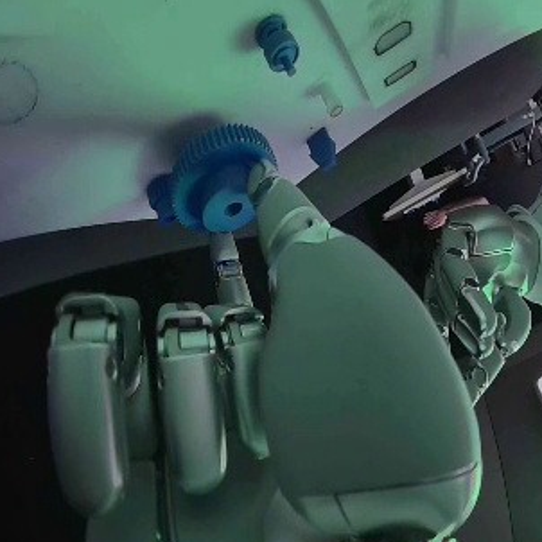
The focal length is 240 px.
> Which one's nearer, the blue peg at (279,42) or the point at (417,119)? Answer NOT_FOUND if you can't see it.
The blue peg at (279,42).
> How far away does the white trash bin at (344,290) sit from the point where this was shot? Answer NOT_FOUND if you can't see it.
NOT_FOUND
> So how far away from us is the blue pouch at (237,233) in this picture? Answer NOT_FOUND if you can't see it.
NOT_FOUND
